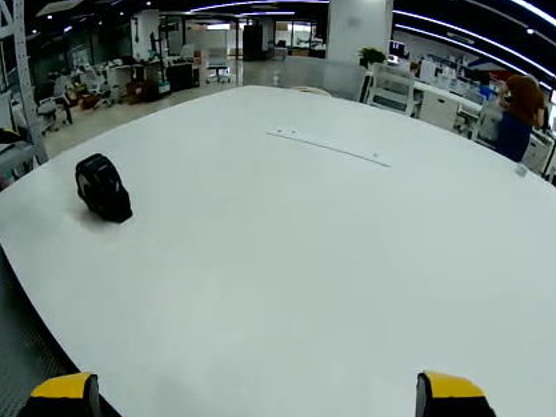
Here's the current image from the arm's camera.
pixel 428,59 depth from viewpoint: 485.6 centimeters
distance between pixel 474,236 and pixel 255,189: 36.5 centimeters
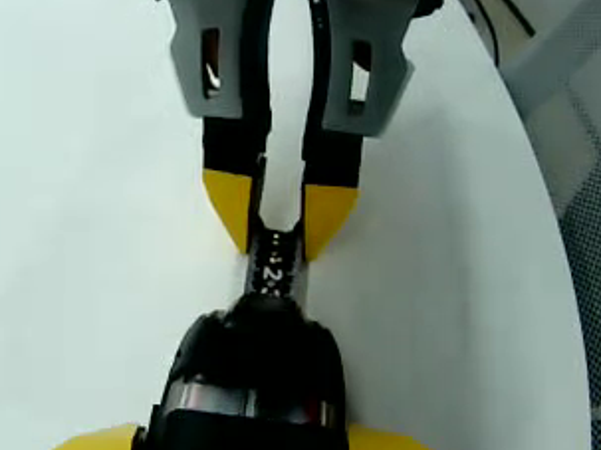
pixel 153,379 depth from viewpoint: 16.0 centimeters
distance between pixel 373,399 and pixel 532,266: 12.1 centimeters
